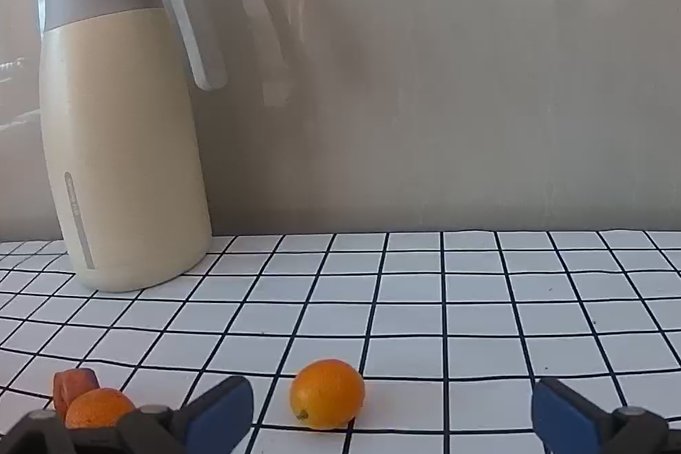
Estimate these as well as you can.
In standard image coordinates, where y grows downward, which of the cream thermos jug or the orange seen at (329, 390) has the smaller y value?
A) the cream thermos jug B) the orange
A
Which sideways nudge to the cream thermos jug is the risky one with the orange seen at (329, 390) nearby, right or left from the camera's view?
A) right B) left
A
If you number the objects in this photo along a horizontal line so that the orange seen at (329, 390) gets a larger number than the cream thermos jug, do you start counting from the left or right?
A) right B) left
B
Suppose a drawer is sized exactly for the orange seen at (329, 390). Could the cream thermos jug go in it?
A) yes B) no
B
